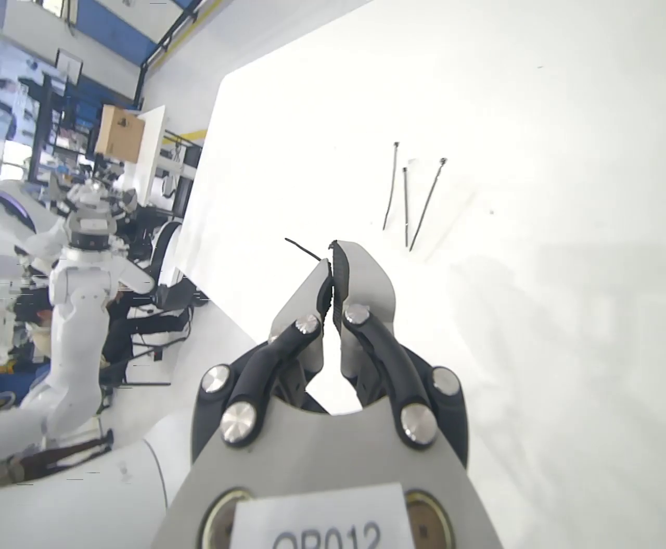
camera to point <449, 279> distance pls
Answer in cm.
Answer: 24.1cm
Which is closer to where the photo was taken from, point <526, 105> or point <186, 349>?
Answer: Point <526, 105>
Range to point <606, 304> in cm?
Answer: 17.3cm
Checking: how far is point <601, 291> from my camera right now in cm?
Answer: 17.5cm
